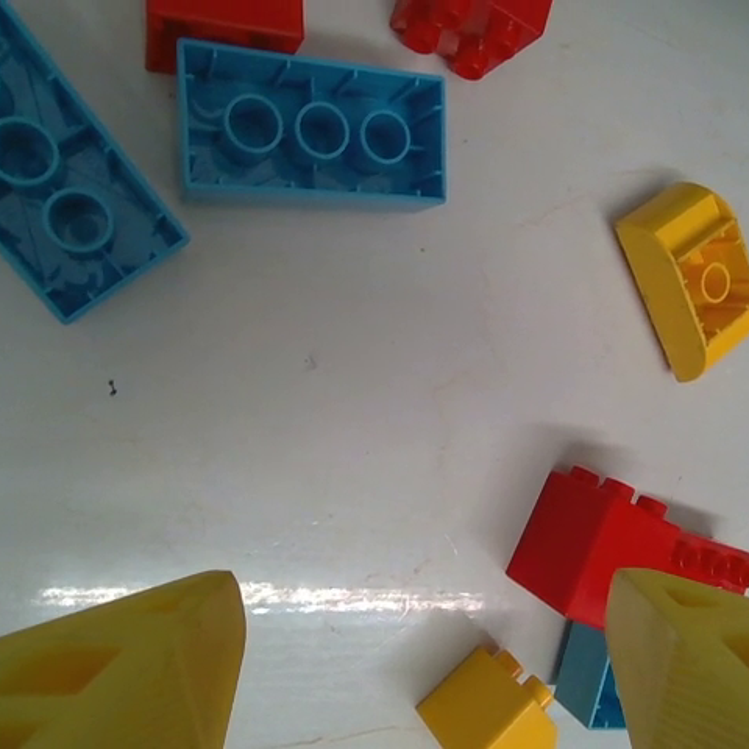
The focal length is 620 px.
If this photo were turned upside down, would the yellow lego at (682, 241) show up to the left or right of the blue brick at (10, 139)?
Left

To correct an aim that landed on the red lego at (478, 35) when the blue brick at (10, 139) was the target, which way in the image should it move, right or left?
Left

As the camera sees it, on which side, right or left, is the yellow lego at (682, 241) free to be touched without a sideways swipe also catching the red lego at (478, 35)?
Right

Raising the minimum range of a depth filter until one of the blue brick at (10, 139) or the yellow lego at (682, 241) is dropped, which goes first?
The blue brick

